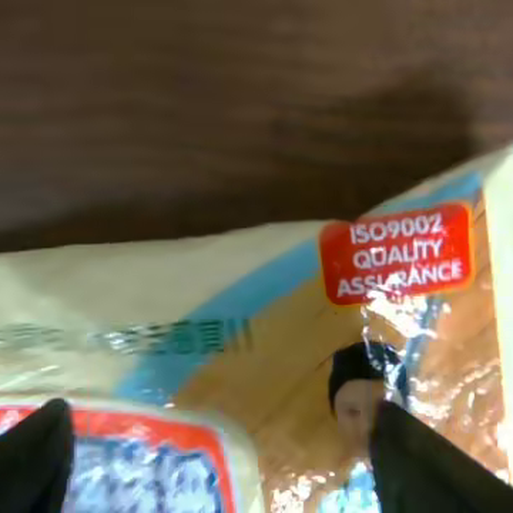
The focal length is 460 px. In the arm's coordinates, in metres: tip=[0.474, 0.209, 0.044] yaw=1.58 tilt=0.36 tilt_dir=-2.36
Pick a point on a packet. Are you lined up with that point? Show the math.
Packet: at (332, 321)
Where the gripper would land: (259, 345)
Error right in the image ≈ 0.021 m
Error up in the image ≈ 0.020 m
Image right, in the arm's axes = (cos(yaw), sin(yaw)) = (cos(1.58), sin(1.58)) = (-0.009, 1.000)
Image up, in the arm's axes = (-sin(yaw), cos(yaw)) = (-1.000, -0.009)
Move = error right × image right + error up × image up = 0.021 × (-0.009, 1.000) + 0.020 × (-1.000, -0.009) = (-0.020, 0.021) m
Goal = tip + move = (0.474, 0.209) + (-0.020, 0.021) = (0.454, 0.230) m
Distance to move = √((-0.020)² + 0.021²) = 0.029 m
Lined up (within 0.02 m)? 0.029 ≥ 0.02, so no
